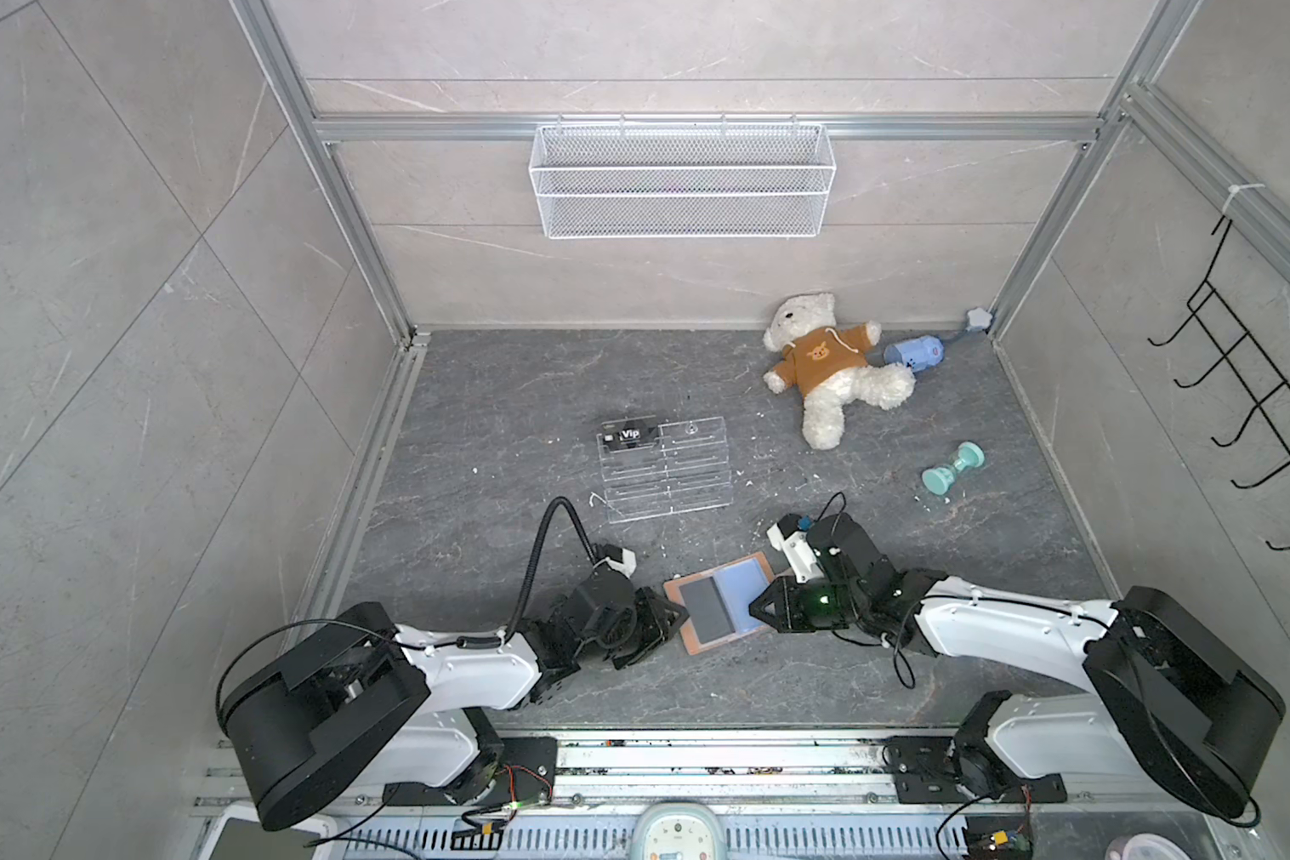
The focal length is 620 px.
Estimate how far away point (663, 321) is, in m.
1.26
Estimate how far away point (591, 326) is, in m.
1.25
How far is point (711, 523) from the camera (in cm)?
96.6
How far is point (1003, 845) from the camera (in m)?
0.72
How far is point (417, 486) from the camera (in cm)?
101.1
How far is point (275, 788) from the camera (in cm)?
40.8
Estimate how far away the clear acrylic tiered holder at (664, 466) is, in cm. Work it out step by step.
Physical span ≈ 15.1 cm
Opposite edges: (660, 418), (668, 513)
Span in the image = sqrt((668 - 660)^2 + (513 - 418)^2) = 95 px
Depth = focal length * physical span / span in the image = 620 * 15.1 / 95 = 98.5 cm
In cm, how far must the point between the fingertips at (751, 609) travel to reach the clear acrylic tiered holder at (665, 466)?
24.5
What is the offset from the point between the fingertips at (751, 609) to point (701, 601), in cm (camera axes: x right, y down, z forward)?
-6.8, -0.2, 2.3
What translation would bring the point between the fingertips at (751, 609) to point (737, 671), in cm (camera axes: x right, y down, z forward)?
-2.1, 7.4, -2.5
